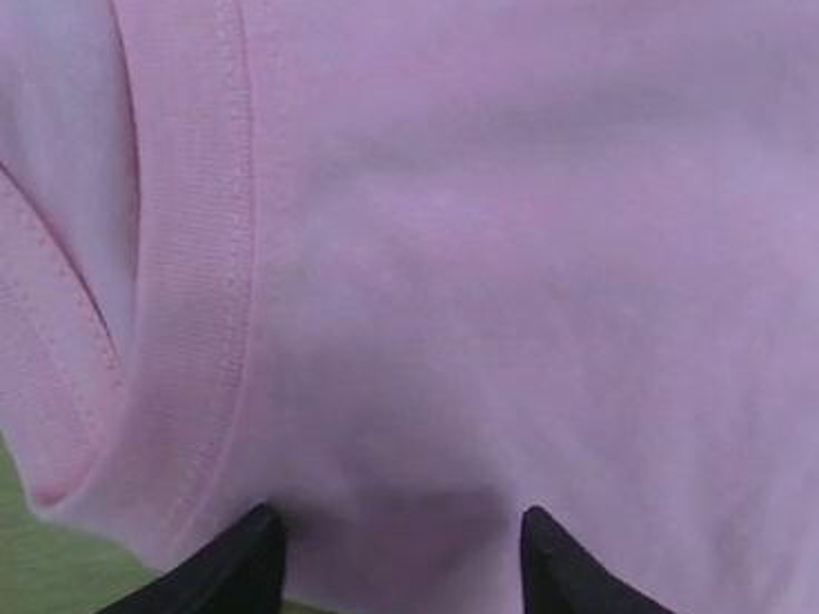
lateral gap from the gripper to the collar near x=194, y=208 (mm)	31 left
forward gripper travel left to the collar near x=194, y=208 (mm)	31
